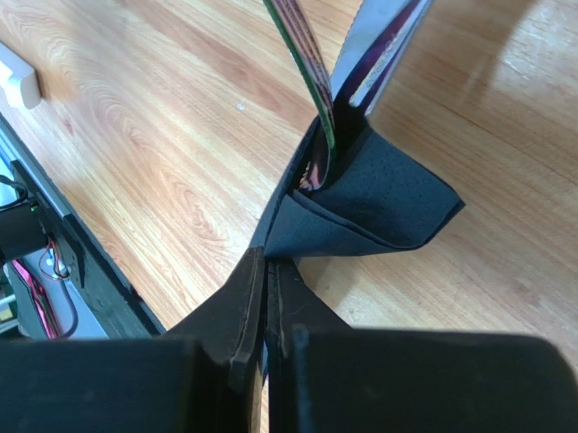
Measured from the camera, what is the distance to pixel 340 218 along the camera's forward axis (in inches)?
4.86

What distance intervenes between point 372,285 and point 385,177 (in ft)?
0.23

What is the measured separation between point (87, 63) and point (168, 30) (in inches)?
4.65

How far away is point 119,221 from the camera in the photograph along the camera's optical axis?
37.4cm

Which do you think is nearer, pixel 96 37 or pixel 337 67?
pixel 337 67

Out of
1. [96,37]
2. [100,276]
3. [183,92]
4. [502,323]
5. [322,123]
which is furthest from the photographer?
[100,276]

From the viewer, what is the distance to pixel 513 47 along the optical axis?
0.11 meters

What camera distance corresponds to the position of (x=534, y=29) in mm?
108

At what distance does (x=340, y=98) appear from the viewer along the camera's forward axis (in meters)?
0.12

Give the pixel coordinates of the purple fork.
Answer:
(300, 35)

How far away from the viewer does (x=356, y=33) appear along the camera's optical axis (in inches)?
4.72

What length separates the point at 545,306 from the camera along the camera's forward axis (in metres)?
0.13

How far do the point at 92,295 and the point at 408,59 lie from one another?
49.3cm

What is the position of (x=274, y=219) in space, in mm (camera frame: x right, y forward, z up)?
(-4, 134, -1)

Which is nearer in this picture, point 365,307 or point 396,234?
point 396,234

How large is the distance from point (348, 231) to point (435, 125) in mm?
45

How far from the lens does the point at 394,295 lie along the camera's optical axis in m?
0.17

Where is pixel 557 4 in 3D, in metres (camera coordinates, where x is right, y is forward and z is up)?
(0.062, 0.103, 0.049)
